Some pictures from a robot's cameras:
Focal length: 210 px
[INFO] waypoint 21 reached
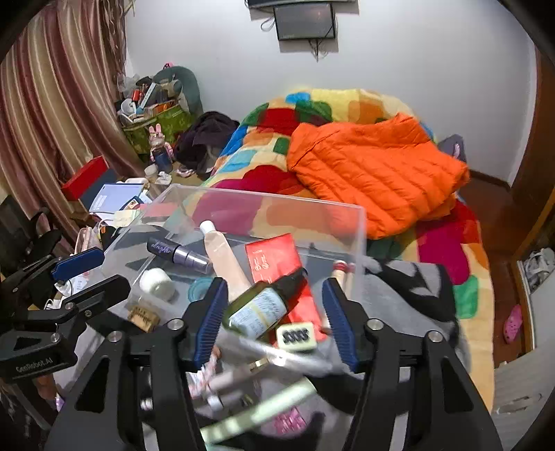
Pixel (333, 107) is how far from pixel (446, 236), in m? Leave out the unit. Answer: 0.597
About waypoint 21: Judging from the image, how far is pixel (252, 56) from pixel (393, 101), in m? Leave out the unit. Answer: 1.182
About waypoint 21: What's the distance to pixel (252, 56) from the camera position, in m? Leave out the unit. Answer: 1.224
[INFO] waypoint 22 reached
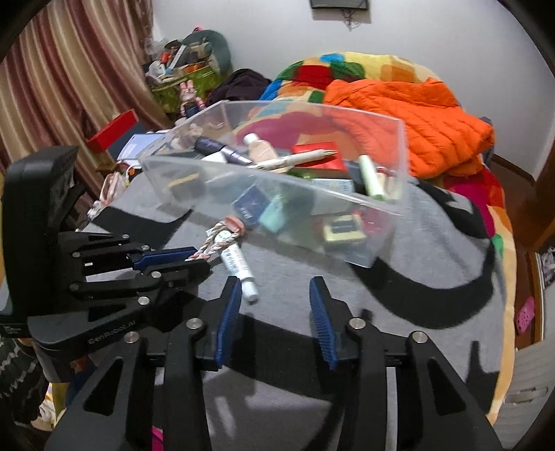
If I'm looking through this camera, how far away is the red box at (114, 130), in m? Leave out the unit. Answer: 0.788
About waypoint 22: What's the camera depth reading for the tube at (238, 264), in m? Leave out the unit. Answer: 0.165
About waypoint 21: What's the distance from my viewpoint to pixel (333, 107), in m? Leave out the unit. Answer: 0.691
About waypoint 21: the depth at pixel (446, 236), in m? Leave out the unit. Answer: 0.381
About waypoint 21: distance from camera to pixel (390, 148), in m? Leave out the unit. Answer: 0.472
